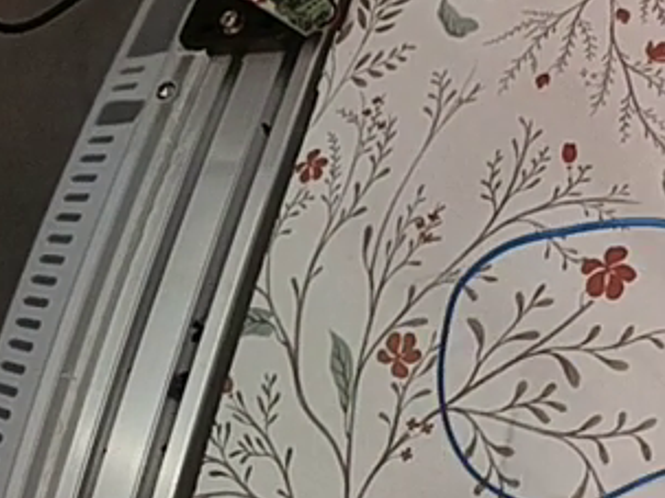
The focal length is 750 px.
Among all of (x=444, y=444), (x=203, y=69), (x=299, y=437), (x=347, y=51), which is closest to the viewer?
(x=444, y=444)

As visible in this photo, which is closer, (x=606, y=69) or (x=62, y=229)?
(x=606, y=69)

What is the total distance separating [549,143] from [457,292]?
0.068m

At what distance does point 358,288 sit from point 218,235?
7.1 centimetres

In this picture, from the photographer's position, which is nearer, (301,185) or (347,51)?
(301,185)

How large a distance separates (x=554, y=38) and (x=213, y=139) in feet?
0.512

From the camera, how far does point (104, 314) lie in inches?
12.42

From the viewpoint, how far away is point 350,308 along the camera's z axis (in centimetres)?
27.3

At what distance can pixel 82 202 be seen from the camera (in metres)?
0.352

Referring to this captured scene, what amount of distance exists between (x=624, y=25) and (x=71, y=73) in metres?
0.294

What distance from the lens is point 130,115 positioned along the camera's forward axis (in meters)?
0.367

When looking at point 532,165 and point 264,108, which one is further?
point 264,108

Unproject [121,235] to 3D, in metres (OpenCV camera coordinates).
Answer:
(-0.096, -0.007, 0.331)

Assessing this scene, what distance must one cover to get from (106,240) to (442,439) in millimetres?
182

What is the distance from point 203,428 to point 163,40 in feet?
0.702

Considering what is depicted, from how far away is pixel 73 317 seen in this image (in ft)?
1.058

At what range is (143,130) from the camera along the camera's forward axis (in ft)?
1.171

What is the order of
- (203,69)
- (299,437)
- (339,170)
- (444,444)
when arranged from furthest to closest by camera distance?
1. (203,69)
2. (339,170)
3. (299,437)
4. (444,444)

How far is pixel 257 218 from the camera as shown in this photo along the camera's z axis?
0.308 meters

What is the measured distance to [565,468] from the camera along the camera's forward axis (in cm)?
21.9

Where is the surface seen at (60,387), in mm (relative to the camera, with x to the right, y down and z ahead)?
(-119, 59, 308)

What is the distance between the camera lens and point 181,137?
0.345 metres

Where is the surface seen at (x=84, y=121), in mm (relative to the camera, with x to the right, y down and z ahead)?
(-131, -69, 381)
